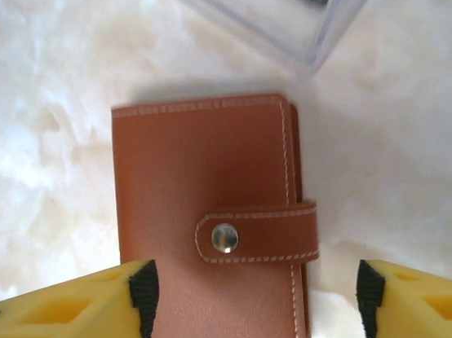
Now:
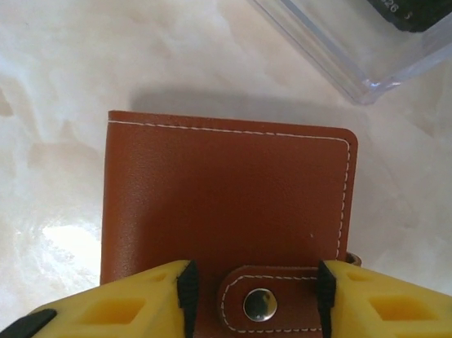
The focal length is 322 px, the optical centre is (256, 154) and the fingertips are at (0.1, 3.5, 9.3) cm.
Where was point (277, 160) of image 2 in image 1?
[227, 125]
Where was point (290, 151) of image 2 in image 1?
[235, 116]
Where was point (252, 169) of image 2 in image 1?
[209, 135]
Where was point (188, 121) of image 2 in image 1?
[160, 108]
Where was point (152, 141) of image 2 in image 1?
[140, 126]
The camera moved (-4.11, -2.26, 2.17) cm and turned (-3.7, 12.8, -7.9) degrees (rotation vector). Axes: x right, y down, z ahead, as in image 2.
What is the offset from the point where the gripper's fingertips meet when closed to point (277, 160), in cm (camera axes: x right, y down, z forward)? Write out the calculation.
Match in image 1: (227, 125)
Lens distortion: small
With the camera's turn undone = (227, 125) rotated by (3.7, -12.8, 7.9) degrees = (157, 93)
Shift in x = 157 - 277 = -120 px
Pixels from centre = 157 - 256 = -99 px
Depth = (focal length × move right - pixels from centre × move ahead) / shift = (322 × (-4.11) - (-99) × 2.17) / (-120) = (-1323.42 - (-214.83)) / (-120) = -1108.59 / (-120) = 9.2 cm
Right of the camera = (x - centre x) × depth / focal length = (277 - 256) × 9.2 / 322 = 0.6 cm
Down from the camera = (y - centre y) × depth / focal length = (160 - 154) × 9.2 / 322 = 0.2 cm
Offset = (right, down, depth) - fingertips = (0.6, 0.2, 9.2) - (0.1, 3.5, 9.3) = (0.5, -3.3, -0.1) cm
Between the fingers? no
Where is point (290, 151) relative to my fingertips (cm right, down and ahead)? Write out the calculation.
Match in image 1: (235, 116)
Lens distortion: small
With the camera's turn undone = (235, 116) rotated by (3.7, -12.8, 7.9) degrees = (167, 85)
Shift in x = 167 - 290 = -123 px
Pixels from centre = 167 - 256 = -89 px
Depth = (focal length × move right - pixels from centre × move ahead) / shift = (322 × (-4.11) - (-89) × 2.17) / (-123) = (-1323.42 - (-193.13)) / (-123) = -1130.29 / (-123) = 9.2 cm
Right of the camera = (x - centre x) × depth / focal length = (290 - 256) × 9.2 / 322 = 1.0 cm
Down from the camera = (y - centre y) × depth / focal length = (151 - 154) × 9.2 / 322 = -0.1 cm
Offset = (right, down, depth) - fingertips = (1.0, -0.1, 9.2) - (0.1, 3.5, 9.3) = (0.9, -3.6, -0.1) cm
Between the fingers? no
